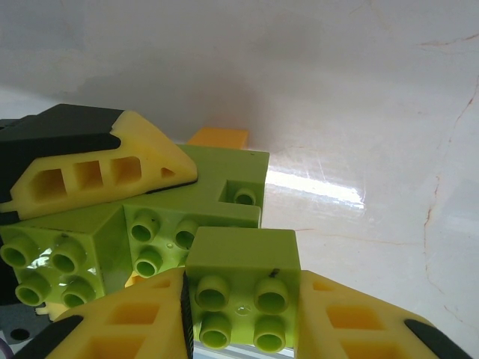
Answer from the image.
* **the lime brick at (243, 262) width estimate:** 3.0 cm
* **distance from camera to the orange brick at (218, 136):** 18.2 cm
* **viewer distance to the lime brick at (243, 262):** 8.1 cm
